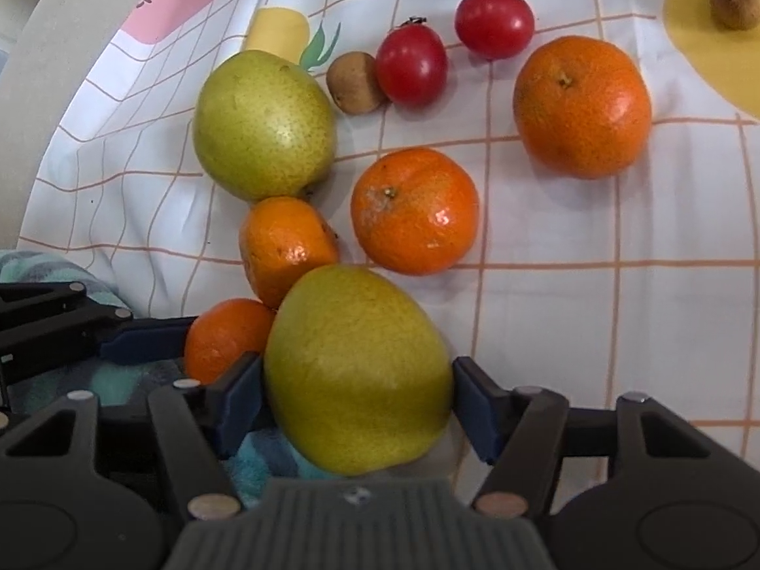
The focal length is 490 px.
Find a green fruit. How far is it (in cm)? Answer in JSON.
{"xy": [357, 363], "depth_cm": 11.5}
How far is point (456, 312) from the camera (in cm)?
17.1
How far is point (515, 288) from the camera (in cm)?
16.1
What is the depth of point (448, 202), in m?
0.15
